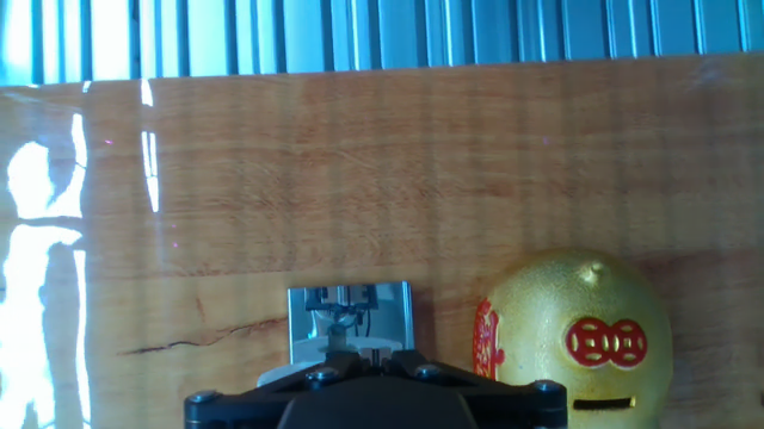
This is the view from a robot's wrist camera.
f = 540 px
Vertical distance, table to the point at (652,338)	11.3 centimeters
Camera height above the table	44.4 centimeters
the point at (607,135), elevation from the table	0.0 centimeters
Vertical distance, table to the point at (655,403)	10.9 centimeters
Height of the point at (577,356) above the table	11.9 centimeters
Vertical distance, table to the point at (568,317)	11.3 centimeters
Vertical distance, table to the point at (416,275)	0.0 centimeters
